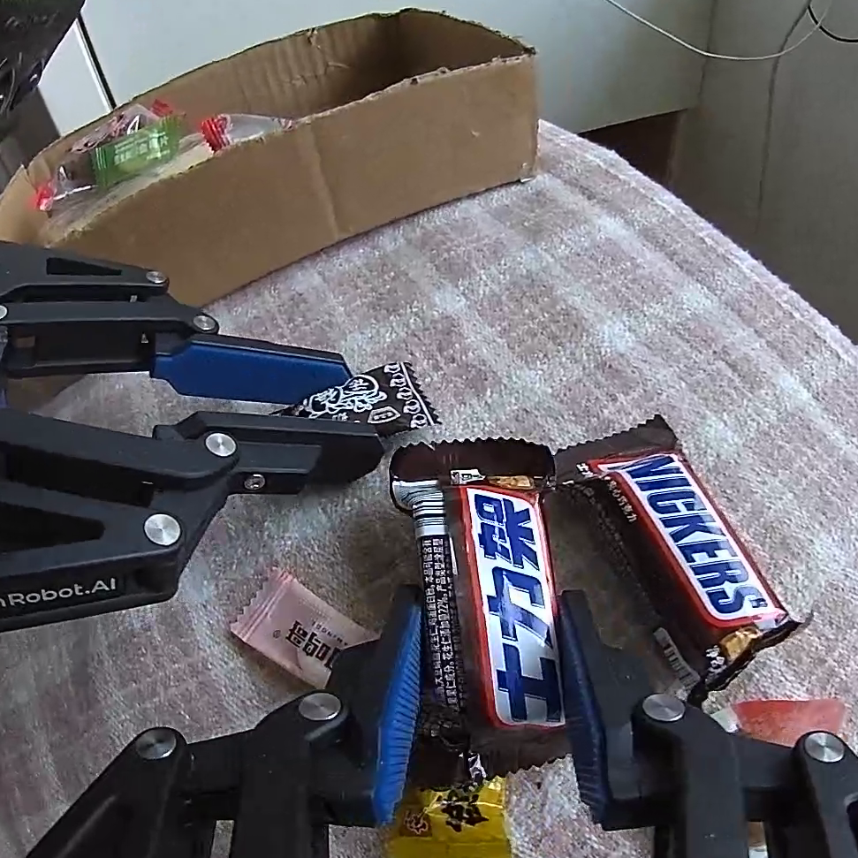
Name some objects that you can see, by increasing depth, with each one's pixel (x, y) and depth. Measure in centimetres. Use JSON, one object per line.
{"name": "pink candy packet", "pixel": [778, 722], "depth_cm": 10.3}
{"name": "pink candy packet", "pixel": [285, 622], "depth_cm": 12.9}
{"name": "black candy packet", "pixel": [389, 398], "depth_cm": 15.7}

